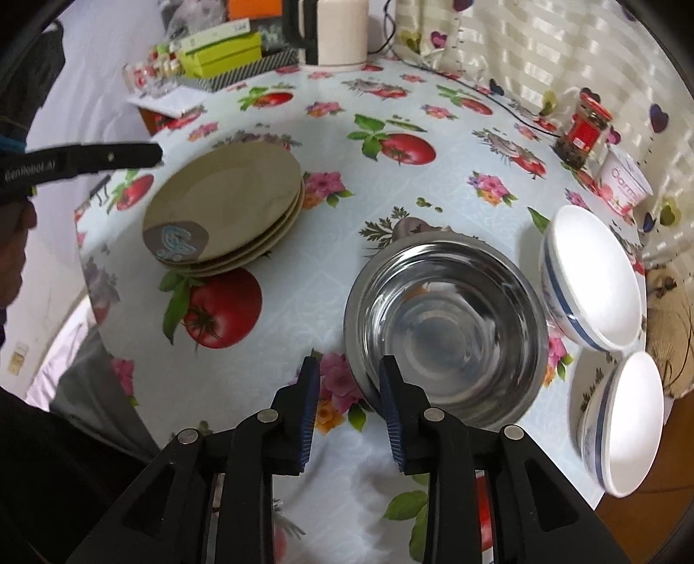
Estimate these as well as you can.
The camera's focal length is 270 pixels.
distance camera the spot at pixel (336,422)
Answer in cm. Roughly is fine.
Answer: The depth is 15 cm.
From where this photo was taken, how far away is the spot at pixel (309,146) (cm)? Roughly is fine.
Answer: Somewhere near 26 cm.
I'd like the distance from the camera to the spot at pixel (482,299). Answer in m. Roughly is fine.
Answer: 0.17 m.
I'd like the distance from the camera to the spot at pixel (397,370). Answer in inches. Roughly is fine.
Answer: It's about 4 in away.
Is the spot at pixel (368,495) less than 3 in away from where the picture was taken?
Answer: No.
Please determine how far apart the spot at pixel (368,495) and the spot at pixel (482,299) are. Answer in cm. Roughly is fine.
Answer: 15 cm or so.
